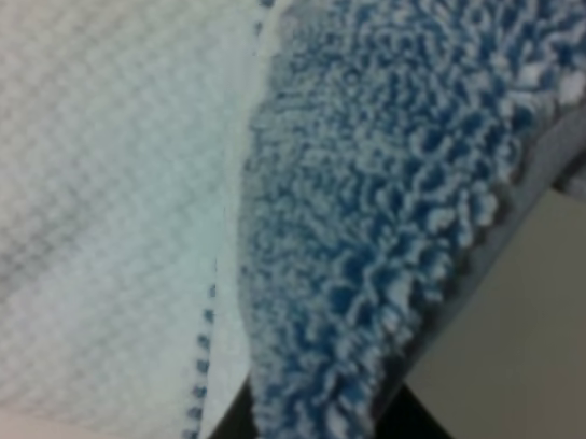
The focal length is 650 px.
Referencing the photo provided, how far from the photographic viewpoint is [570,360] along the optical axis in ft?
0.78

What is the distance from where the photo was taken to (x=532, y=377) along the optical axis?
240mm

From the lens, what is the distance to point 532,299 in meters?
0.24

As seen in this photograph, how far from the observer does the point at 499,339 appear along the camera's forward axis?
9.42 inches

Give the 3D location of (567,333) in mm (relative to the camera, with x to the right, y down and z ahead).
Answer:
(98, 41, 236)

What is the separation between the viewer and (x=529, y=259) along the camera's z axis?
23.4 centimetres

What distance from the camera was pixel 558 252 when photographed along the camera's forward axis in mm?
232

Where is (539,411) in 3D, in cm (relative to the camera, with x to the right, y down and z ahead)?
(9.0, 7.0, 24.2)

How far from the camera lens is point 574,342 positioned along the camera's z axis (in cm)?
23.6

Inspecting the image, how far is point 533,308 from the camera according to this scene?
0.24 meters

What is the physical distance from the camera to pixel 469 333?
0.789ft

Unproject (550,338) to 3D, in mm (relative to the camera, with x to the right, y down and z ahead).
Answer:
(92, 43, 237)
